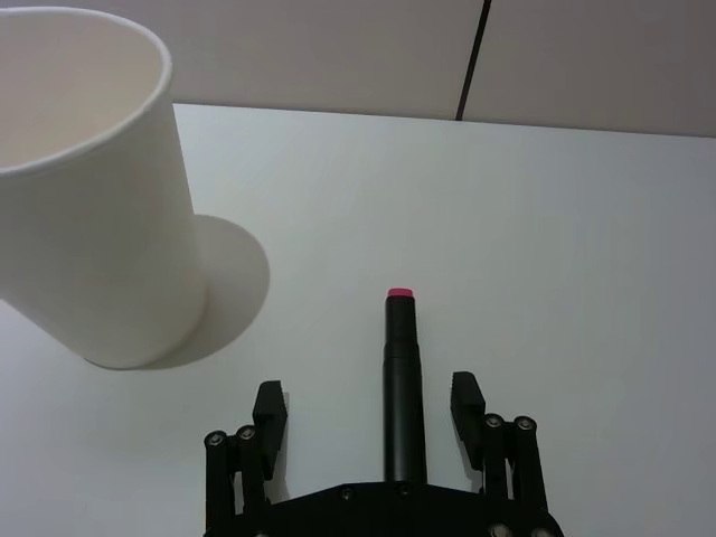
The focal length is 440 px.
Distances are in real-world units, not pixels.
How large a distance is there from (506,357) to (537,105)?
0.193 meters

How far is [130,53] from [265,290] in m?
0.125

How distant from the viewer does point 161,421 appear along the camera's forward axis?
7.69 inches

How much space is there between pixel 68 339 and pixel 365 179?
184mm

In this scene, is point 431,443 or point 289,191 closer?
point 431,443

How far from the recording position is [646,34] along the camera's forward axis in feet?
0.879

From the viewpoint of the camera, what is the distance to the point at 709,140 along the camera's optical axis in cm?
32.1

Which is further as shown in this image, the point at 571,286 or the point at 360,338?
the point at 571,286

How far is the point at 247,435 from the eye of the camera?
14.7cm

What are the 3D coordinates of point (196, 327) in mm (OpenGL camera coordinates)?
(-80, -29, -221)

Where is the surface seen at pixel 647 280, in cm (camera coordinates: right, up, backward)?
(16.9, -0.7, -25.3)

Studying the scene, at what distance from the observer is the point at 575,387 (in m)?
0.215

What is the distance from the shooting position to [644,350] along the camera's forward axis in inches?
8.97

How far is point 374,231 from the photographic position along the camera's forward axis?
10.32 inches

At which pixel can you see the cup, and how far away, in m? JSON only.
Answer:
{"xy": [91, 201], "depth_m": 0.121}

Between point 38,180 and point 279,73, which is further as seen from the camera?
point 279,73

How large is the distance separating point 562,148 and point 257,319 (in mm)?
240

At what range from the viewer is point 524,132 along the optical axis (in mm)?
315
